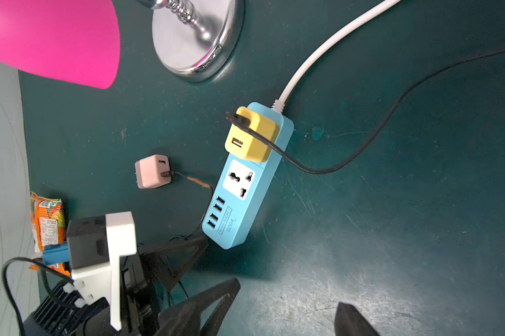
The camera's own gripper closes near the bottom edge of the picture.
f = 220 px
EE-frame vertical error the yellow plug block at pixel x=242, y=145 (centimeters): up: 3.2
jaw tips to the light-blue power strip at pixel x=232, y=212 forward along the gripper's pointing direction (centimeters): 16.1
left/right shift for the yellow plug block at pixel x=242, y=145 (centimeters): left: 1.7
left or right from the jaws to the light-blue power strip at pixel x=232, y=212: left
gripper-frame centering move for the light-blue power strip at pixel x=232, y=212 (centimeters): left: 3.4, down: 4.7
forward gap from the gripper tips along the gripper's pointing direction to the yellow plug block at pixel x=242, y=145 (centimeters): 14.5
